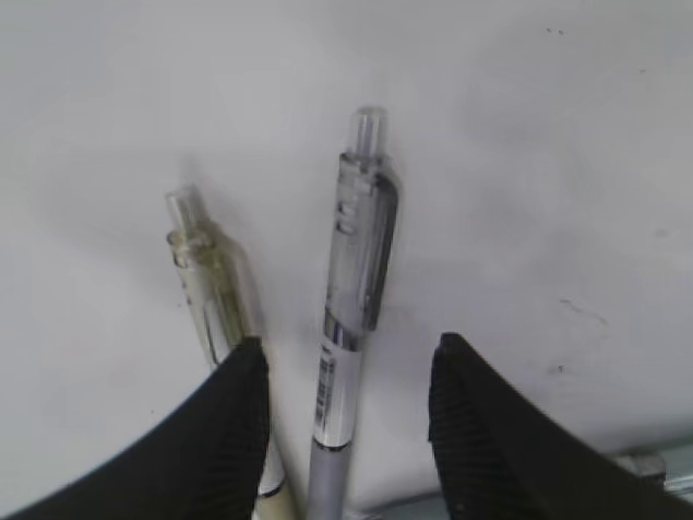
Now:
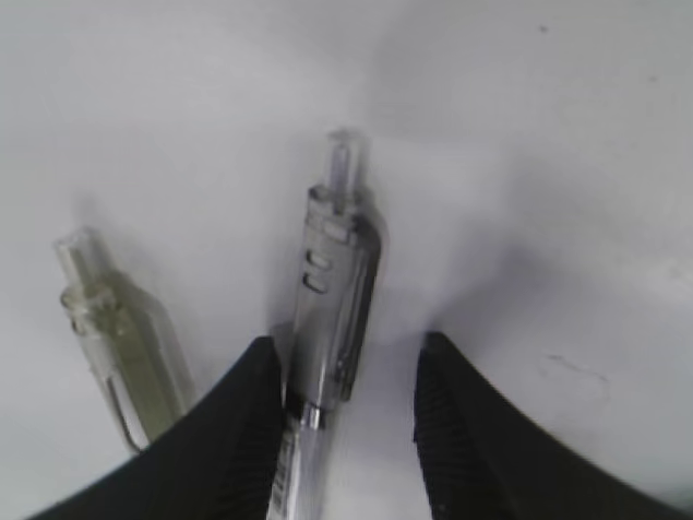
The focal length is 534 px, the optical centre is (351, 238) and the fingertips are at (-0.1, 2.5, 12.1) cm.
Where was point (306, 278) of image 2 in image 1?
[339, 224]
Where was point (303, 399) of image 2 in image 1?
[339, 326]
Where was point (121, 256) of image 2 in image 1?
[215, 208]
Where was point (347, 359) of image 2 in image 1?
[373, 295]
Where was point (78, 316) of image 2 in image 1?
[181, 252]
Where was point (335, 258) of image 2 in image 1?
[361, 208]
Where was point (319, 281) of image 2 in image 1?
[349, 226]
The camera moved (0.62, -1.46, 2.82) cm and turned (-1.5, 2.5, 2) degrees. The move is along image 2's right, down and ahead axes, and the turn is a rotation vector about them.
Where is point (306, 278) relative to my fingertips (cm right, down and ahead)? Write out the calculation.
Match in image 1: (339, 224)
Lens distortion: small
Without the rotation = (339, 224) rotated by (1.5, -2.5, -2) degrees = (315, 211)
Shift in y = 211 - 278 = -67 px
Pixels from centre = 211 - 238 = -27 px
Depth = (focal length * move down - pixels from centre * move ahead) / shift = (534 * (-1.46) - (-27) * 2.82) / (-67) = (-779.64 - (-76.14)) / (-67) = -703.5 / (-67) = 10.5 cm
Right of the camera = (x - centre x) * depth / focal length = (306 - 351) * 10.5 / 534 = -0.9 cm
Down from the camera = (y - centre y) * depth / focal length = (278 - 238) * 10.5 / 534 = 0.8 cm
Offset = (right, down, depth) - fingertips = (-0.9, 0.8, 10.5) - (-0.1, 2.5, 12.1) = (-0.8, -1.7, -1.6) cm
Between the fingers? no
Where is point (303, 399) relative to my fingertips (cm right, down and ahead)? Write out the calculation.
Match in image 1: (339, 326)
Lens distortion: small
Without the rotation = (339, 326) rotated by (1.5, -2.5, -2) degrees = (319, 313)
Shift in y = 313 - 399 = -86 px
Pixels from centre = 313 - 238 = 75 px
Depth = (focal length * move down - pixels from centre * move ahead) / shift = (534 * (-1.46) - 75 * 2.82) / (-86) = (-779.64 - 211.5) / (-86) = -991.14 / (-86) = 11.5 cm
Right of the camera = (x - centre x) * depth / focal length = (303 - 351) * 11.5 / 534 = -1.0 cm
Down from the camera = (y - centre y) * depth / focal length = (399 - 238) * 11.5 / 534 = 3.5 cm
Offset = (right, down, depth) - fingertips = (-1.0, 3.5, 11.5) - (-0.1, 2.5, 12.1) = (-0.9, 1.0, -0.6) cm
Between the fingers? yes
